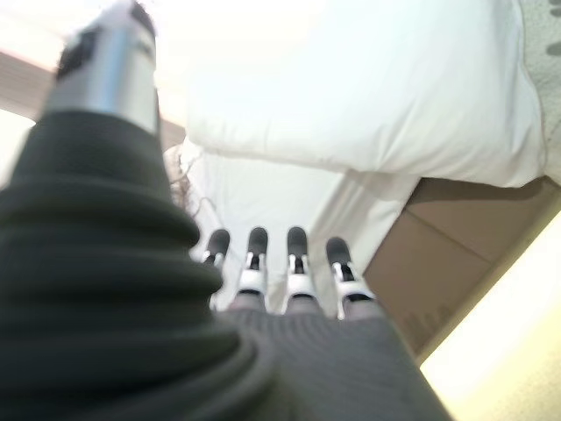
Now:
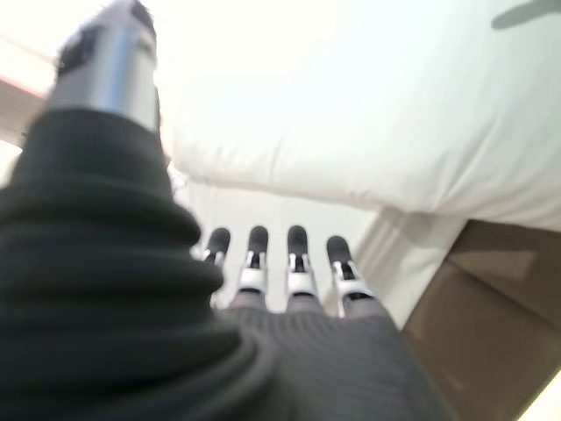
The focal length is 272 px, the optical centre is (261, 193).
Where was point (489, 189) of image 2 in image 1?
[414, 152]
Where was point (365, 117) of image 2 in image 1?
[331, 96]
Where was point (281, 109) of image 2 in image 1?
[271, 88]
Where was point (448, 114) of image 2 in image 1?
[387, 93]
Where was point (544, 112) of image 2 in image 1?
[455, 89]
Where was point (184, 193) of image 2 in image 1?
[199, 164]
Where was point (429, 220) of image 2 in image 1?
[390, 177]
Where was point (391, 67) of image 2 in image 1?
[351, 52]
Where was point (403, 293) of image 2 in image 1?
[370, 237]
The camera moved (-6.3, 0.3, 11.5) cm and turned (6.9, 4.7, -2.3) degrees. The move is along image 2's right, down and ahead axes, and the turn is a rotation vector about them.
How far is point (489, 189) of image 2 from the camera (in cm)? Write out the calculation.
Match in image 1: (414, 152)
Lens distortion: too large to triangulate
Estimated depth ≈ 31.3 cm
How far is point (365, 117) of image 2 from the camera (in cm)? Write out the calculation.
Match in image 1: (331, 96)
Lens distortion: small
With the camera's turn undone = (331, 96) rotated by (-6.9, -4.7, 2.3) degrees = (309, 135)
Shift in x = 309 − 365 = -56 px
Pixels from centre = 309 − 261 = 48 px
Depth = (focal length × move right − pixels from centre × move ahead) / shift = (272 × (-6.3) − 48 × 11.5) / (-56) = (-1713.6 − 552) / (-56) = -2265.6 / (-56) = 40.5 cm
